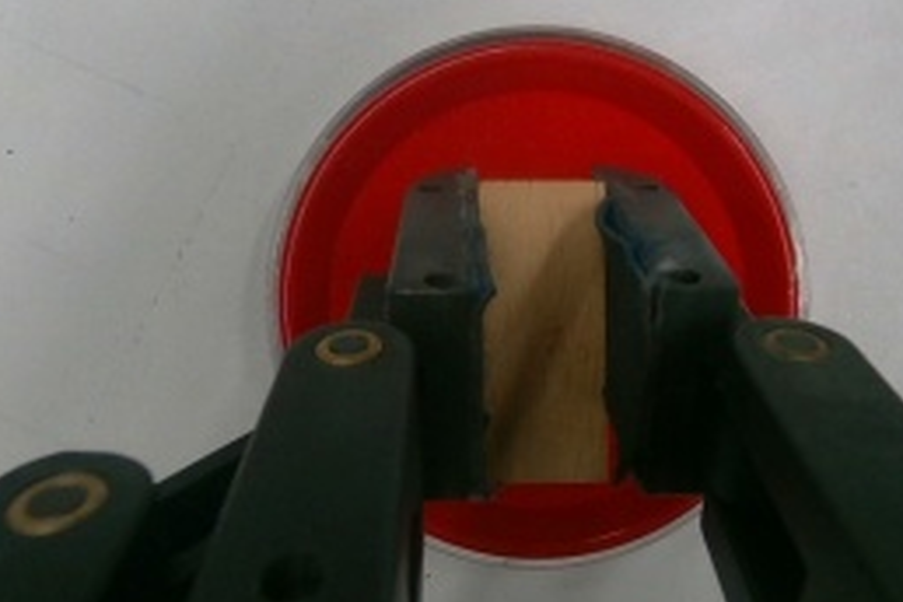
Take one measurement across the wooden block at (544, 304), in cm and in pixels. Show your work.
Physical span ≈ 3.7 cm
Edge pixels: (541, 178), (550, 479)
Apparent span = √((550 − 541)² + (479 − 178)²) = 301 px
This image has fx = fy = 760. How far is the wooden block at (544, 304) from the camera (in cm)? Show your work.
Distance from the camera = focal length × physical span ÷ apparent span = 760 × 3.7 ÷ 301 = 9.3 cm
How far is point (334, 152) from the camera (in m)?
0.108
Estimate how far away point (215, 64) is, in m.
0.123
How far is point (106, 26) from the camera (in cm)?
12.3
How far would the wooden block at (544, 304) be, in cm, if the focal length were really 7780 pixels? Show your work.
Distance from the camera = focal length × physical span ÷ apparent span = 7780 × 3.7 ÷ 301 = 95.6 cm
